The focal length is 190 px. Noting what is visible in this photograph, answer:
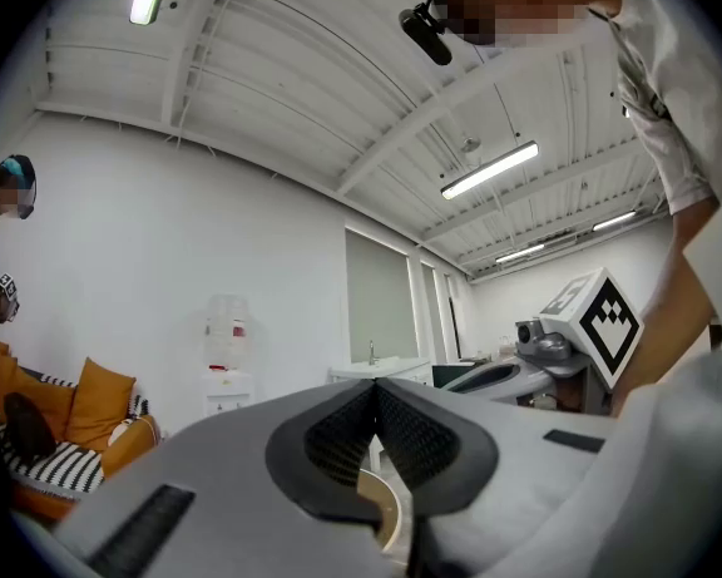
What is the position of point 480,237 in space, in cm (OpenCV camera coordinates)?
(263.1, -112.9, 363.3)

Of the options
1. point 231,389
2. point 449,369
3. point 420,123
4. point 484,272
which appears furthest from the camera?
point 484,272

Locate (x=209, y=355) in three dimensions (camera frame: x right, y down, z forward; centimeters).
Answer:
(-90.9, 40.3, 95.2)

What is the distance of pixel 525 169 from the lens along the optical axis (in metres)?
1.83

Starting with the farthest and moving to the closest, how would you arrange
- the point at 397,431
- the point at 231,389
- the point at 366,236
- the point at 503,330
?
the point at 503,330
the point at 366,236
the point at 231,389
the point at 397,431

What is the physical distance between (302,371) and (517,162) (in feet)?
9.82

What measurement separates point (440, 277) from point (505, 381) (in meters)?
4.55

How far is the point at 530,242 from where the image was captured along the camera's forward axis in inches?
141.07

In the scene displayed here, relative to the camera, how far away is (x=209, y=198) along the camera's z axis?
4.381ft

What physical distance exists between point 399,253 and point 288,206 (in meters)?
2.06

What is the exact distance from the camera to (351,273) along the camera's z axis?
2367 millimetres

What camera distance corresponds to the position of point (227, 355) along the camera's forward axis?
3.306 ft

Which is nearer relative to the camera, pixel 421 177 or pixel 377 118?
pixel 377 118

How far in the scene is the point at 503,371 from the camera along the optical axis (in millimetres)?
145

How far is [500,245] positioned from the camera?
3751mm

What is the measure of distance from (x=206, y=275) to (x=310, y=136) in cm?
162.6

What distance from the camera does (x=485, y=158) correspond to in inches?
69.94

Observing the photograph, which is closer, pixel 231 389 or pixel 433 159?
pixel 231 389

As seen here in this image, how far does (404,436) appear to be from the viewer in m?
0.07

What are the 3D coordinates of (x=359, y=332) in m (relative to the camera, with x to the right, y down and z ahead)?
(-0.024, 0.515, 2.190)

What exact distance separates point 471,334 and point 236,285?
507.7 centimetres

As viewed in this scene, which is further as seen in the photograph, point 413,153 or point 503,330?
point 503,330

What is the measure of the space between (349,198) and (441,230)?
6.027ft
